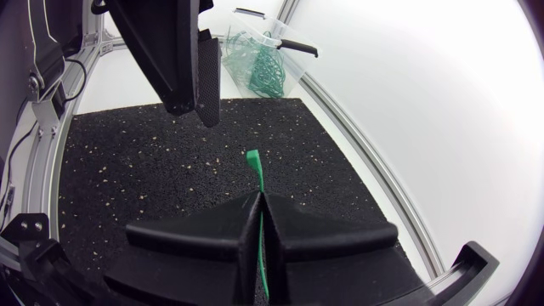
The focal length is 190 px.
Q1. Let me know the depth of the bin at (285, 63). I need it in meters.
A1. 0.442 m.

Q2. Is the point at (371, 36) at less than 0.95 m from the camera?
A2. Yes.

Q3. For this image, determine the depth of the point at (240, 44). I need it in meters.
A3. 0.435 m.

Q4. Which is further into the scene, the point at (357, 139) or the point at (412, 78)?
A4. The point at (357, 139).

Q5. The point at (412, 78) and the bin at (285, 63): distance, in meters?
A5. 0.338 m.

